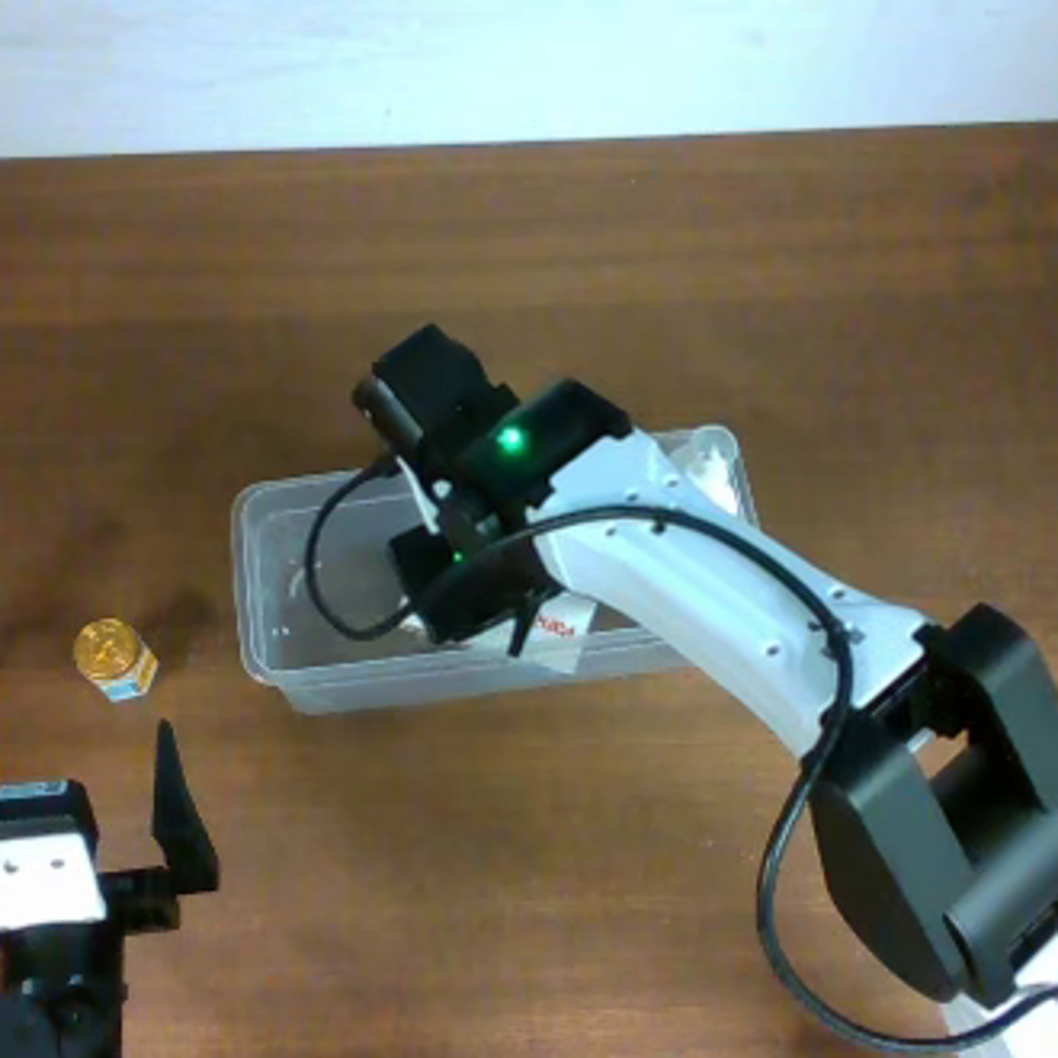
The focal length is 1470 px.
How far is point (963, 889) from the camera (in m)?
0.510
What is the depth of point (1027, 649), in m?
0.505
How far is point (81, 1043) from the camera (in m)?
0.629
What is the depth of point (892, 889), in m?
0.506
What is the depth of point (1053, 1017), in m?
0.576
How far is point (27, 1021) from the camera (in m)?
0.599
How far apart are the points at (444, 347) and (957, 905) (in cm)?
35.1
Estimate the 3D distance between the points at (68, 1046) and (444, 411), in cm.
32.4
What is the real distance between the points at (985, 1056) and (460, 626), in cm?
34.3
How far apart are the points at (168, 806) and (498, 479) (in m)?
0.242
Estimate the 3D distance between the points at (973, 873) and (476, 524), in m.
0.252
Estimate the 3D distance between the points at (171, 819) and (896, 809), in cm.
37.0
